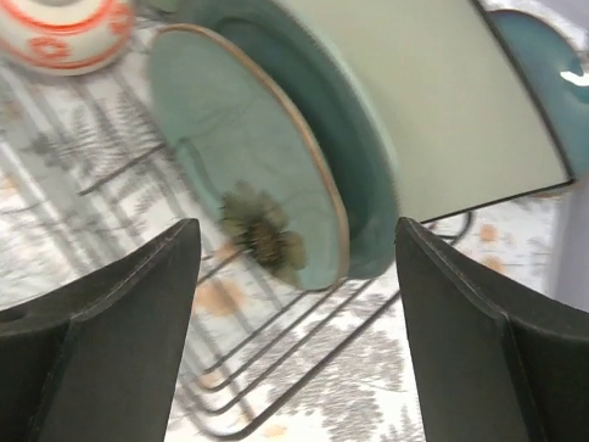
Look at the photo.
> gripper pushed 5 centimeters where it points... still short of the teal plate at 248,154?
Yes
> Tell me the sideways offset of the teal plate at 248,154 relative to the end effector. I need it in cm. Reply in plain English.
3.3 centimeters left, more or less.
